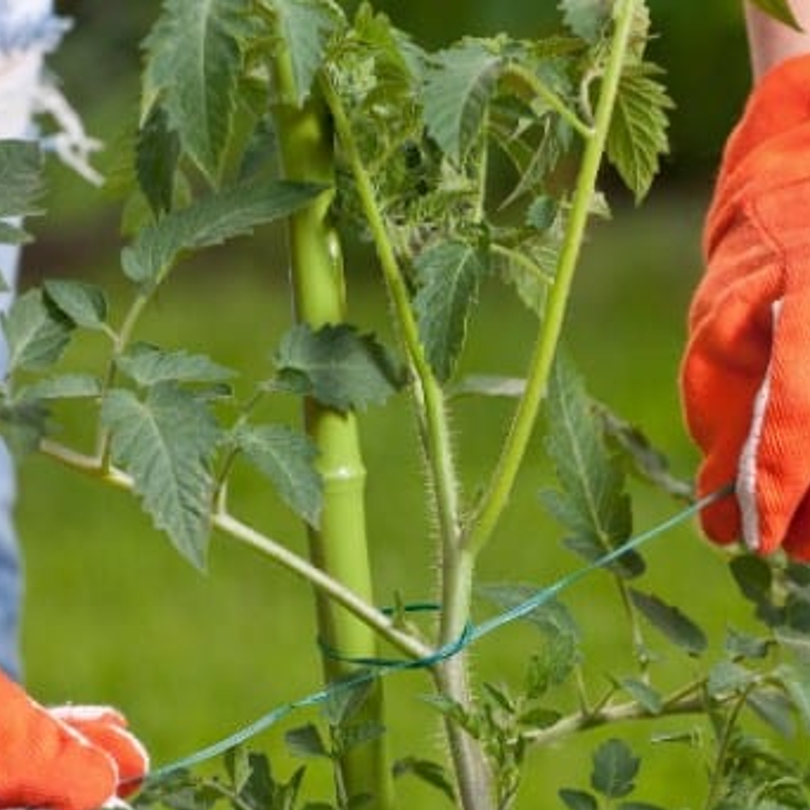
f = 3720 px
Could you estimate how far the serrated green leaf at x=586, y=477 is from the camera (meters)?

1.480 m

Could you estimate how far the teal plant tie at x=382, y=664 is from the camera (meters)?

1.458 m

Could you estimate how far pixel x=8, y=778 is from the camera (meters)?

1.403 m

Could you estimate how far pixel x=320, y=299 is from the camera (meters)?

1.468 m

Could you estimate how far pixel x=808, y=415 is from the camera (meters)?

1.430 m

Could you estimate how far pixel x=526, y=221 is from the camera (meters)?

1.452 m

